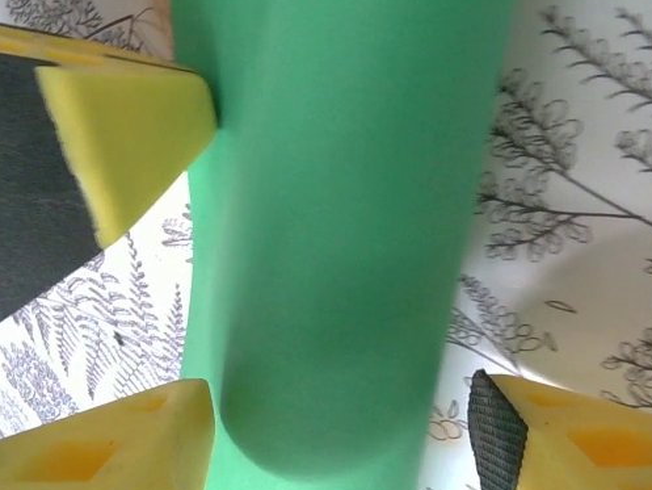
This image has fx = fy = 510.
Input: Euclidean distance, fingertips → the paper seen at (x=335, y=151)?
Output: around 1.8in
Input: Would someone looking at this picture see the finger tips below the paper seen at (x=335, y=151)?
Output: yes
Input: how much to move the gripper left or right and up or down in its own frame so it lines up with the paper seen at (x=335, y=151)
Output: left 0.1in / up 1.7in
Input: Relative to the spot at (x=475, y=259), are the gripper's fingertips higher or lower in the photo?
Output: lower
